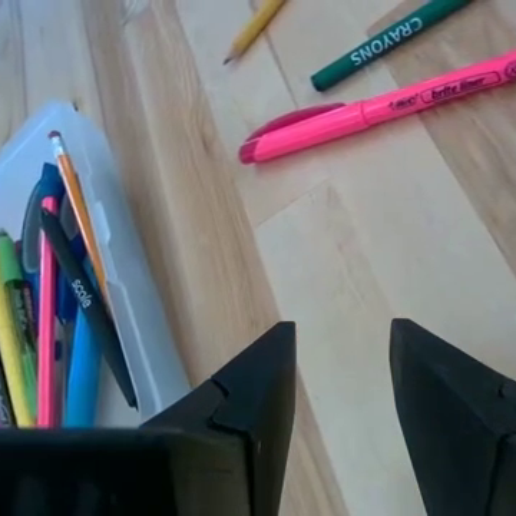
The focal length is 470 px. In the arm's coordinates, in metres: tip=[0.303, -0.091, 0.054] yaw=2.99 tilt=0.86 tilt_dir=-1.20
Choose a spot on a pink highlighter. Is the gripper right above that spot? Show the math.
Pink highlighter: pixel (406, 99)
Where the gripper would land: (424, 374)
Gap right in the image ≈ 0.007 m, ignoring height (the point only appears left of the landing spot because of the viewpoint)
Gap up in the image ≈ 0.103 m
Image right, in the arm's axes = (cos(yaw), sin(yaw)) = (cos(2.99), sin(2.99)) = (-0.989, 0.151)
Image up, in the arm's axes = (-sin(yaw), cos(yaw)) = (-0.151, -0.989)
Move = gap right × image right + gap up × image up = 0.007 × (-0.989, 0.151) + 0.103 × (-0.151, -0.989) = (-0.022, -0.101) m
Goal = tip + move = (0.303, -0.091) + (-0.022, -0.101) = (0.281, -0.192) m
Distance to move = √((-0.022)² + (-0.101)²) = 0.103 m
Lined up (within 0.02 m)? 0.103 ≥ 0.02, so no
